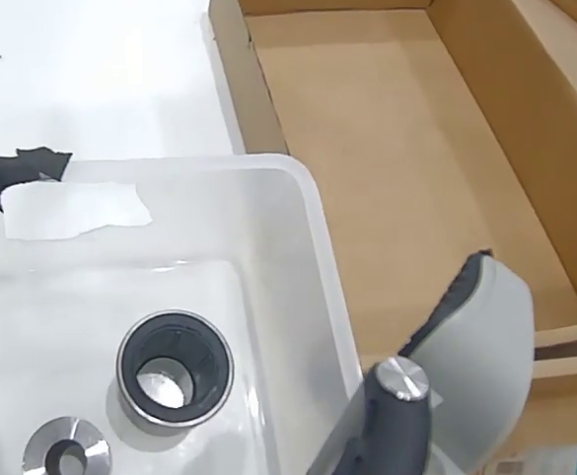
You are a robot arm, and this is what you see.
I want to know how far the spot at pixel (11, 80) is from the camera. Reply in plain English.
Estimated at 320 mm.
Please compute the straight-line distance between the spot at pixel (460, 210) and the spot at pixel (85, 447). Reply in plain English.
I get 293 mm.
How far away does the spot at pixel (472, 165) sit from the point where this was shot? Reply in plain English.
It's about 390 mm away.
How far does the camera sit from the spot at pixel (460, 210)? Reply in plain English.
That's 368 mm.
